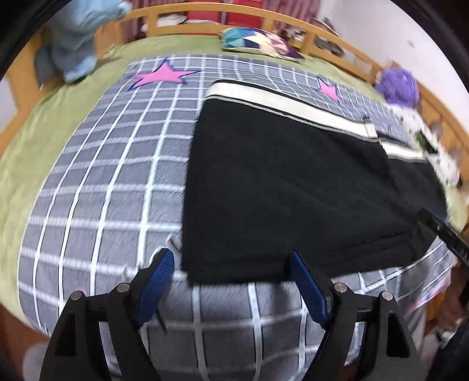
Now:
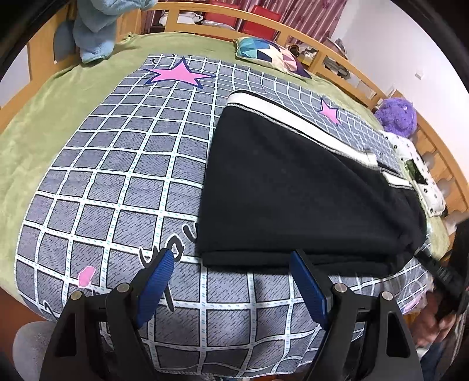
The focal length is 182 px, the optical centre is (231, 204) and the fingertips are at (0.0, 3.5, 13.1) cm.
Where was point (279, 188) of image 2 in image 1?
[269, 179]
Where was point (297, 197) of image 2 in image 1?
[289, 187]
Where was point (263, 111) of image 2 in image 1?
[243, 98]
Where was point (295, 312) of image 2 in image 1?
[309, 321]
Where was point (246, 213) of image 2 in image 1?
[234, 215]
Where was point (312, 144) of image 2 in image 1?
[301, 124]
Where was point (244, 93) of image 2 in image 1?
[224, 82]
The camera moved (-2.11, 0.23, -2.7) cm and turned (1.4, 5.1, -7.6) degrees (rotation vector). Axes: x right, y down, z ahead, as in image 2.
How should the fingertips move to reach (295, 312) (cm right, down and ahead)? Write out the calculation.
Match in image 1: (309, 321)
Lens distortion: too large to triangulate
Estimated depth ≈ 14.2 cm
Right of the camera ≈ 6.1 cm
Down from the camera ≈ 10.2 cm
Offset = (right, down, depth) - fingertips = (6.1, 10.2, 14.2) - (0.0, 3.5, 13.1) = (6.1, 6.7, 1.1) cm
Between the fingers? no
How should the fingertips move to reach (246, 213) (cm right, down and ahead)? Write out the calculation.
Match in image 1: (234, 215)
Lens distortion: small
With the camera's turn undone = (234, 215) rotated by (-1.4, -5.1, 7.6) degrees = (216, 219)
Parallax in x = 216 - 246 = -30 px
Pixels from centre = 216 - 231 = -15 px
Depth = (focal length * move right - pixels from centre * move ahead) / parallax = (182 * (-2.11) - (-15) * (-2.7)) / (-30) = (-384.02 - 40.5) / (-30) = -424.52 / (-30) = 14.2 cm
Right of the camera = (x - centre x) * depth / focal length = (246 - 231) * 14.2 / 182 = 1.2 cm
Down from the camera = (y - centre y) * depth / focal length = (213 - 204) * 14.2 / 182 = 0.7 cm
Offset = (right, down, depth) - fingertips = (1.2, 0.7, 14.2) - (0.0, 3.5, 13.1) = (1.2, -2.8, 1.1) cm
Between the fingers? no
